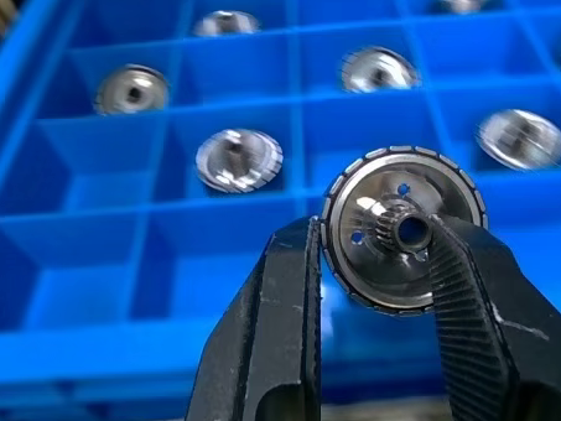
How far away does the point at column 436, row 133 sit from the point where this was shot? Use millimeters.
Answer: 189 millimeters
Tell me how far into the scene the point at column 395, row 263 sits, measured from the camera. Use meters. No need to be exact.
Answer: 0.11 meters
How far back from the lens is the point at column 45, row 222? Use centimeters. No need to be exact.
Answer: 17 centimeters
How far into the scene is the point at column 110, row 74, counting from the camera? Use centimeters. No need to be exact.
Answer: 22 centimeters
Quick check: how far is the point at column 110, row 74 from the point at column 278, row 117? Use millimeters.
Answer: 81 millimeters
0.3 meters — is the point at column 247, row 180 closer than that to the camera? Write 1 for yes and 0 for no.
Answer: 1
